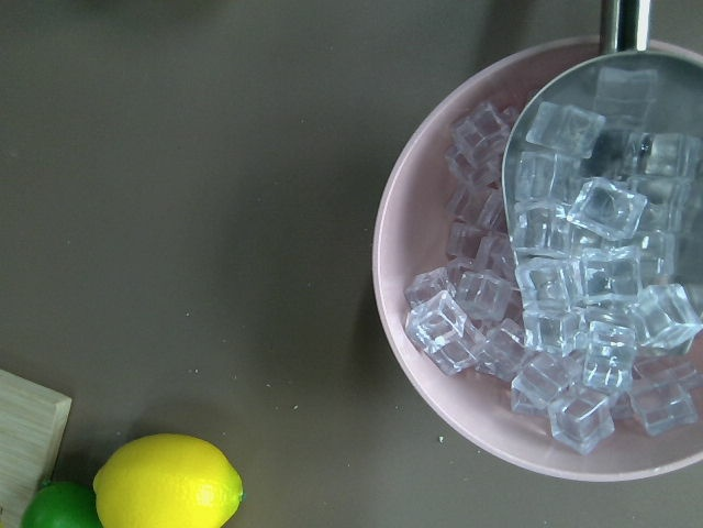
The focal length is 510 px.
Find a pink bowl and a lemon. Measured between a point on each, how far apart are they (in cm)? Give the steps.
Pink bowl: pixel (472, 400), depth ≈ 27.7 cm
Lemon: pixel (165, 481), depth ≈ 30.3 cm
Offset in the image plane ≈ 18.6 cm
Depth offset = 30.3 − 27.7 = 2.6 cm
Total distance = √(offset in the image plane² + depth offset²) = √(18.6² + 2.6²) = 18.8 cm
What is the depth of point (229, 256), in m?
0.353
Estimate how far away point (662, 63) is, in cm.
21.5
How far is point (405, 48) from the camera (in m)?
0.334
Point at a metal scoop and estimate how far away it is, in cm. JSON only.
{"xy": [677, 109], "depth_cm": 22.7}
